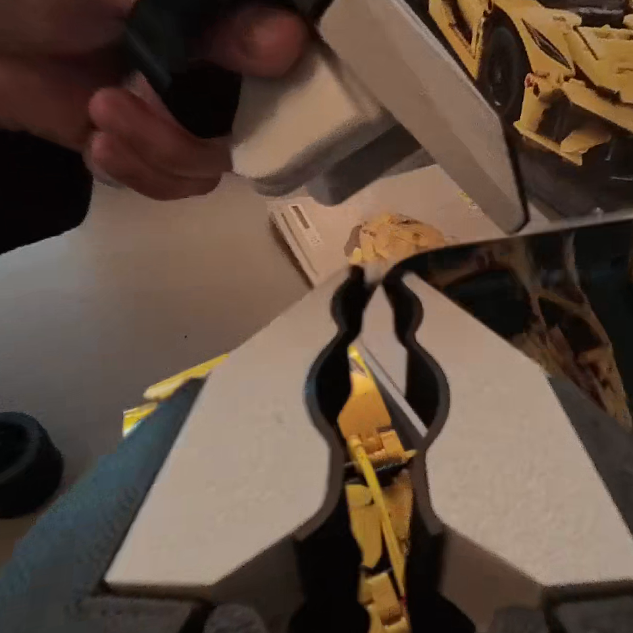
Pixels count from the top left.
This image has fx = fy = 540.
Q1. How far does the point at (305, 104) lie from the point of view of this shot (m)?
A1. 0.14 m.

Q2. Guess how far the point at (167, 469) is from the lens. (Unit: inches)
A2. 3 in.

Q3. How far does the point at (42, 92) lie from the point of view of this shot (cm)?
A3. 19 cm.

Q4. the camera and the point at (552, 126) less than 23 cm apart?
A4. No.

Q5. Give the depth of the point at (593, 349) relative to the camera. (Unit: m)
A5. 0.18 m.

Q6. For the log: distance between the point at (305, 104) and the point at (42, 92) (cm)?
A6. 10 cm.

